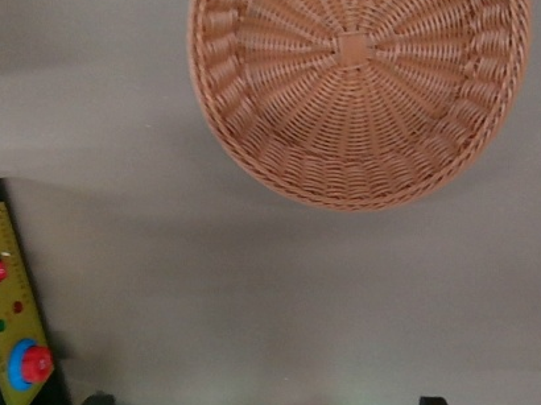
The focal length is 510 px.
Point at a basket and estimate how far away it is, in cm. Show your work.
Location: (360, 42)
Endpoints: (190, 63), (524, 63)
Size in pixels = 524 - 190 = 334 px
Physical size ~ 28.9 cm
Distance = focal length * physical size / size in pixels = 510 * 28.9 / 334 = 44.1 cm
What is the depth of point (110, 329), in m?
0.643
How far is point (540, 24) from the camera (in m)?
0.476
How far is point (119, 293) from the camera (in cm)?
61.9
